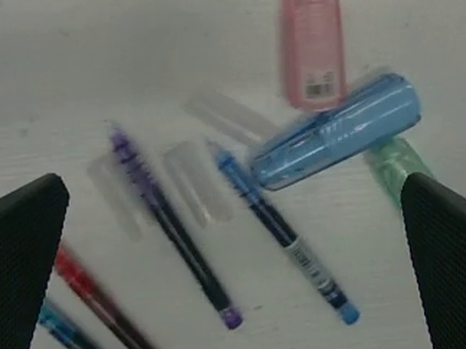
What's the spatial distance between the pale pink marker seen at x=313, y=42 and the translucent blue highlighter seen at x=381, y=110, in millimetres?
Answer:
About 45 millimetres.
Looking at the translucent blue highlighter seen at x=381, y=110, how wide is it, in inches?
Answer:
About 0.9 inches.
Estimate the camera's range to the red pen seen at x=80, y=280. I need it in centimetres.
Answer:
About 27.2 centimetres.
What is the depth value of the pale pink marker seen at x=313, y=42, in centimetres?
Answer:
About 25.3 centimetres.
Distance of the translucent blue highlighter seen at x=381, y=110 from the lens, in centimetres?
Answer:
About 26.2 centimetres.
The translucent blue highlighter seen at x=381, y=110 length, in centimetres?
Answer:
About 8.5 centimetres.
